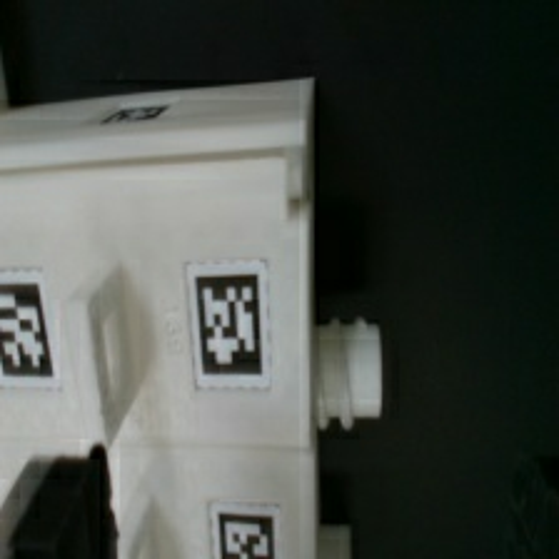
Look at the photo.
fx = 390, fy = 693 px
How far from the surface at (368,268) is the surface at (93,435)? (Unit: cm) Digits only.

11.3

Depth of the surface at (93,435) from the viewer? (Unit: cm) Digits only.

11.7

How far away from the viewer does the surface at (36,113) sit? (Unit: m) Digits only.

0.159

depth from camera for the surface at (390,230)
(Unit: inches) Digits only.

6.7

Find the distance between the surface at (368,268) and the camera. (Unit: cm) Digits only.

17.3

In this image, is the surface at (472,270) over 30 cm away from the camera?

Nope

